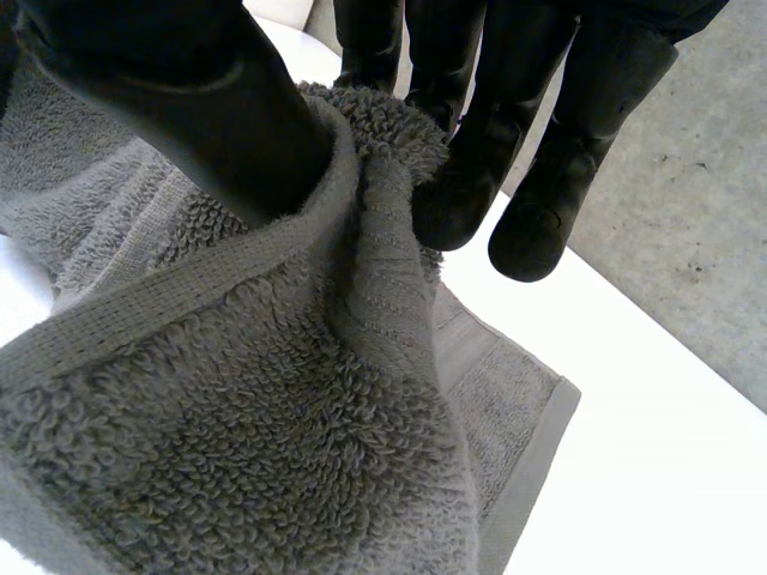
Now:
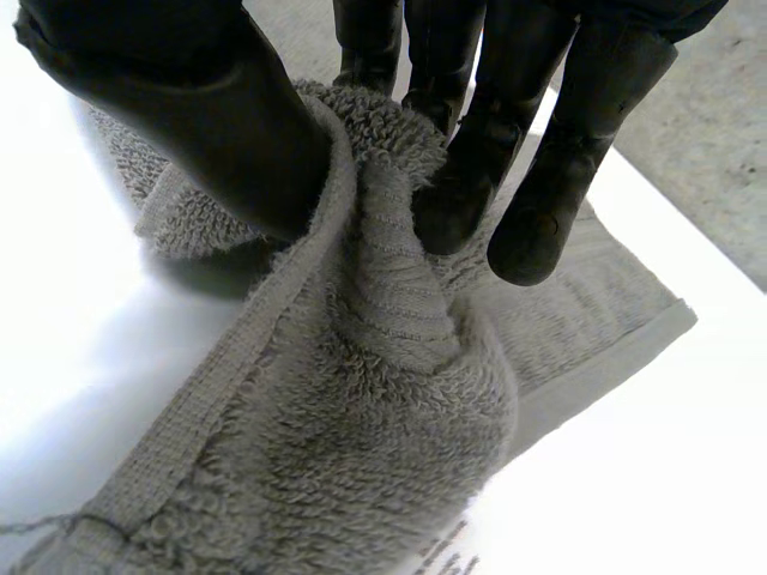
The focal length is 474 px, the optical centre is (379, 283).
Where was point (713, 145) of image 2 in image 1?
[660, 247]
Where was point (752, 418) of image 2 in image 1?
[729, 532]
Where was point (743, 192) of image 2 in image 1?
[694, 289]
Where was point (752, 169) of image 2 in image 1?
[698, 268]
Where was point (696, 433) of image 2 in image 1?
[673, 557]
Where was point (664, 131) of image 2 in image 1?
[614, 234]
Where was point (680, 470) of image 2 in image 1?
out of view
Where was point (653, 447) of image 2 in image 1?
out of view
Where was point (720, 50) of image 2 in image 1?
[652, 165]
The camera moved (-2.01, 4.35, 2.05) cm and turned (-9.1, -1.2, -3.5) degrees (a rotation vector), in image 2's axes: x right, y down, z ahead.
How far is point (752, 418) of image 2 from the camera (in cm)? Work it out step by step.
Same point in image 1: (729, 532)
Lens distortion: small
With the camera's turn undone = (729, 532) rotated by (9.1, 1.2, 3.5) degrees = (706, 465)
Shift in y = 465 - 418 = 47 px
Pixels from centre = 465 - 283 = 182 px
Depth = (focal length · move down - pixels from centre · move ahead) / shift = (474 · 4.35 - 182 · 2.05) / 47 = (2061.9 - 373.1) / 47 = 1688.8 / 47 = 35.9 cm
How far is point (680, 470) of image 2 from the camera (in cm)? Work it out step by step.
Same point in image 1: out of view, so can't triangulate
Estimated depth ≈ 29.2 cm
